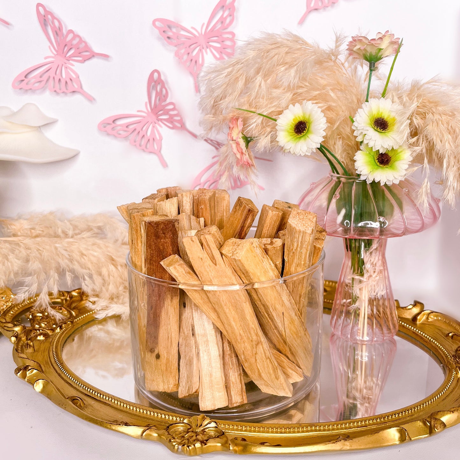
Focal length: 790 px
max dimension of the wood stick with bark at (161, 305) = 0.101 meters.
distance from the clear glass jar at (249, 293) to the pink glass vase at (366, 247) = 0.125 meters.
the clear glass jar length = 0.111 meters.
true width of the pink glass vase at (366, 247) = 0.108 meters.
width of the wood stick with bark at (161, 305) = 0.017 meters.
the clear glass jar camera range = 0.443 meters.
